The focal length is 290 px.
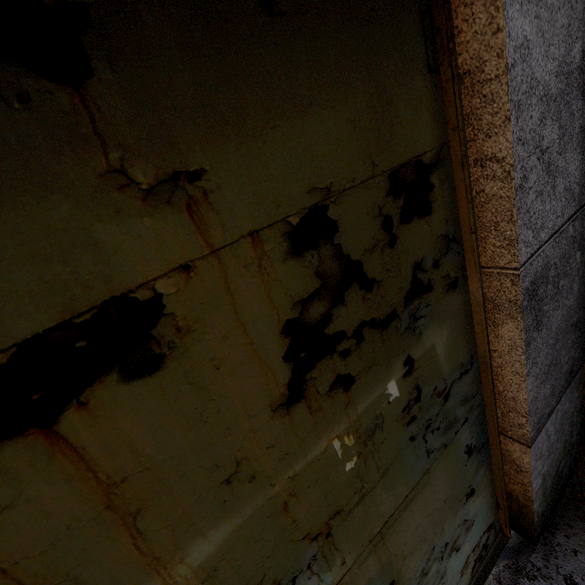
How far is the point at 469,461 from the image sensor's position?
1.97 m

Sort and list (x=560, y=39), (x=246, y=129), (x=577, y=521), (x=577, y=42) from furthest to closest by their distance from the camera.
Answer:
(x=577, y=521) > (x=577, y=42) > (x=560, y=39) > (x=246, y=129)

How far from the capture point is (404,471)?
61.2 inches

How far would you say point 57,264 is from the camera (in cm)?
66

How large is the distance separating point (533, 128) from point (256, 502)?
1.96m

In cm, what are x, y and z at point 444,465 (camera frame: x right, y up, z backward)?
(93, -106, -179)

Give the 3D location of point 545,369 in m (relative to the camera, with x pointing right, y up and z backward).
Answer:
(1.63, -0.50, -1.88)

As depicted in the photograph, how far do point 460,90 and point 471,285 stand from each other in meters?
0.95

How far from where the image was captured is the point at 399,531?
63.6 inches

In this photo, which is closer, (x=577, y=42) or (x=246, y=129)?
(x=246, y=129)

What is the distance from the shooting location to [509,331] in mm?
1664

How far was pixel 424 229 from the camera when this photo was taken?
1.36 m

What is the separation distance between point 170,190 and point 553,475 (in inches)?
133

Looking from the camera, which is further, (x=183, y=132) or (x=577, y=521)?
(x=577, y=521)

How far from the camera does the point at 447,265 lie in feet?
4.92

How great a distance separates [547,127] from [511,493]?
2576 mm

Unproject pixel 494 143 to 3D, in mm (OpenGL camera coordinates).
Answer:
(895, 660, -1299)

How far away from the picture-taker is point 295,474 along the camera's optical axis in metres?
1.14

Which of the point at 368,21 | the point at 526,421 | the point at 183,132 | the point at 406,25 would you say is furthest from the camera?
the point at 526,421

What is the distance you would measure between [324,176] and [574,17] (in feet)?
5.20

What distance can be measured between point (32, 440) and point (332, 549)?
4.28 feet

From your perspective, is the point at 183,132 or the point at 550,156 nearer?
the point at 183,132

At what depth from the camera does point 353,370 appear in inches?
48.5
